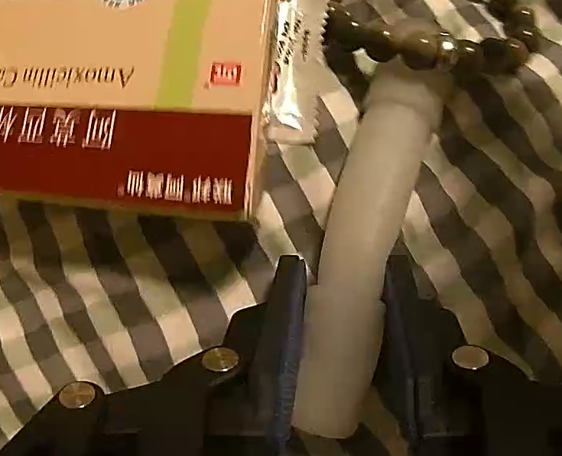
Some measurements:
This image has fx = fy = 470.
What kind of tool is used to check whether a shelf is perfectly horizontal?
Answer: A spirit level
From this vantage point, how far off is pixel x=248, y=17, in m? A rough figure will do. Answer in a sentence.
Answer: Pixel x=248, y=17 sits about 0.11 meters away.
how far the plain white tube at x=374, y=194 from pixel x=248, y=17
Use m. A rough figure will do. Answer in a sentence.
Answer: I'd say 0.05 meters.
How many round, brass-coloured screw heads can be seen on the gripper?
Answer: Three screw heads
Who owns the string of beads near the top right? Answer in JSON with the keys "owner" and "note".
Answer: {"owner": null, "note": "Can't tell from the photo; nothing in it shows who the beads belong to."}
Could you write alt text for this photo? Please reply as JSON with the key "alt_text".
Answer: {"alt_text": "A dark gripper around a whitish, slightly bent cylinder on a checked cloth, beside a medicine box, a small sachet and a string of dark beads."}
